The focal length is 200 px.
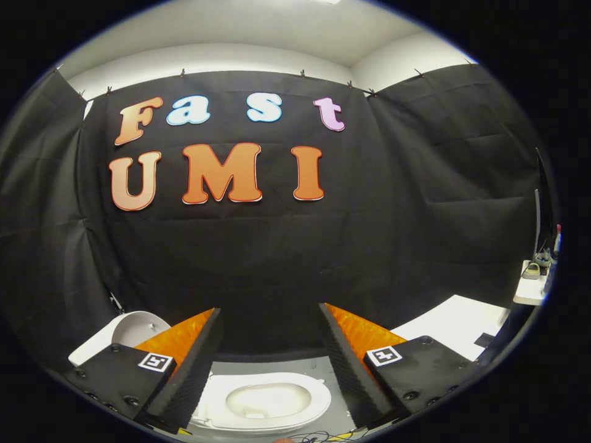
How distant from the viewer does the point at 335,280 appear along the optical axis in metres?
1.096

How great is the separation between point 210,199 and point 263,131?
20.85 inches

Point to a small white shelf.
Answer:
(530,288)

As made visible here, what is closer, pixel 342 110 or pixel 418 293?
pixel 418 293

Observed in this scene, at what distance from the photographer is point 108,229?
2.512 feet

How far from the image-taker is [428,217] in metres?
1.054

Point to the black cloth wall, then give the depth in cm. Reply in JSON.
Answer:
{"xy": [269, 258], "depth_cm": 99.0}

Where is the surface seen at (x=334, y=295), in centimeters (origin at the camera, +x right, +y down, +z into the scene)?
(24.0, 49.1, 109.4)

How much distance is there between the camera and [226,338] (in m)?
0.965

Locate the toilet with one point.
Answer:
[263, 402]

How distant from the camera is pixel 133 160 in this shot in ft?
2.558

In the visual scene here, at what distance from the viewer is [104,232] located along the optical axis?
2.496 ft

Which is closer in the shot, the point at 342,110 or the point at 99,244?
the point at 99,244

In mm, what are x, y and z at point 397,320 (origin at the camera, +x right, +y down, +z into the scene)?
(756, 780, 1138)

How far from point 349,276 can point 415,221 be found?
0.584 metres

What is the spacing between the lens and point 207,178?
901mm

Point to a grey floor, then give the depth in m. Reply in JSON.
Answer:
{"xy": [321, 369], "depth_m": 0.971}

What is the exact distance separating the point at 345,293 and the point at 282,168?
88.9 centimetres

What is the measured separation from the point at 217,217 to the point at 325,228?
1.860 feet

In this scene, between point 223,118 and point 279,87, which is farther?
point 279,87

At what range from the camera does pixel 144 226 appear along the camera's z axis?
80.9 cm
